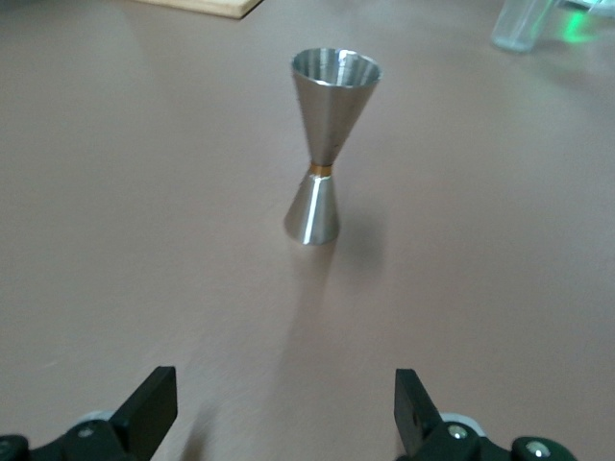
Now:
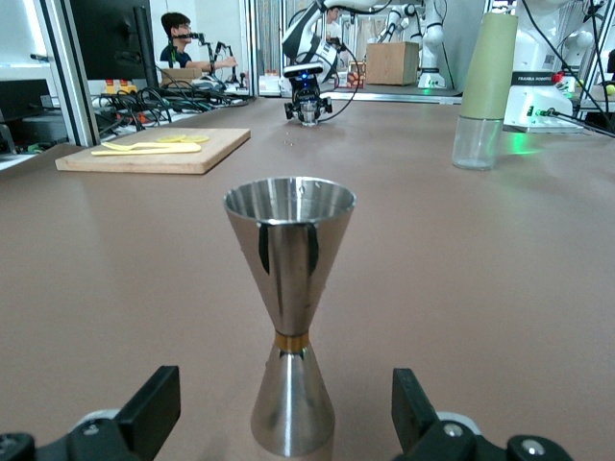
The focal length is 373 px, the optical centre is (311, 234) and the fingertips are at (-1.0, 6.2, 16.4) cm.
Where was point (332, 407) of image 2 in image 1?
[339, 221]
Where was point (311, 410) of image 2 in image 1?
[326, 218]
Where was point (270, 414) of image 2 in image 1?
[299, 215]
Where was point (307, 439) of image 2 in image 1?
[319, 236]
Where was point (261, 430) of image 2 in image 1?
[290, 227]
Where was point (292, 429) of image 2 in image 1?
[311, 228]
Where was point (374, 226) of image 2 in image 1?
[397, 94]
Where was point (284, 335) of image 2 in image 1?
[316, 164]
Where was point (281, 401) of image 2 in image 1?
[307, 209]
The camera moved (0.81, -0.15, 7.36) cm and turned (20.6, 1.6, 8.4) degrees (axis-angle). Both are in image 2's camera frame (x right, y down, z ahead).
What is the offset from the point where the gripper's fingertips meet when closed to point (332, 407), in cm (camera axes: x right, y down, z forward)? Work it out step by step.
In image 1: (339, 221)
Lens distortion: small
Corrected for the turn = (339, 221) rotated by (-20.6, -1.6, -8.4) degrees = (338, 355)
Disparity in y = 355 - 407 = -52 px
Pixels from centre = 355 - 234 = 121 px
Depth = (focal length · move down - pixels from centre · move ahead) / disparity = (373 · (-0.15) - 121 · 7.36) / (-52) = (-55.95 - 890.56) / (-52) = -946.51 / (-52) = 18.2 cm
Right of the camera = (x - centre x) · depth / focal length = (332 - 311) · 18.2 / 373 = 1.0 cm
Down from the camera = (y - centre y) · depth / focal length = (407 - 234) · 18.2 / 373 = 8.4 cm
From the fingertips = (right, down, depth) - fingertips = (1.0, 8.4, 18.2) - (-1.0, 6.2, 16.4) = (2.0, 2.2, 1.8) cm
Is that point where the fingertips would close? no
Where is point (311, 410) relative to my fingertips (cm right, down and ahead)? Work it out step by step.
In image 1: (326, 218)
Lens distortion: small
Corrected for the turn = (326, 218) rotated by (-20.6, -1.6, -8.4) degrees = (324, 354)
Disparity in y = 354 - 410 = -56 px
Pixels from centre = 354 - 234 = 120 px
Depth = (focal length · move down - pixels from centre · move ahead) / disparity = (373 · (-0.15) - 120 · 7.36) / (-56) = (-55.95 - 883.2) / (-56) = -939.15 / (-56) = 16.8 cm
Right of the camera = (x - centre x) · depth / focal length = (311 - 311) · 16.8 / 373 = 0.0 cm
Down from the camera = (y - centre y) · depth / focal length = (410 - 234) · 16.8 / 373 = 7.9 cm
From the fingertips = (right, down, depth) - fingertips = (0.0, 7.9, 16.8) - (-1.0, 6.2, 16.4) = (1.0, 1.7, 0.4) cm
Is that point where the fingertips would close? no
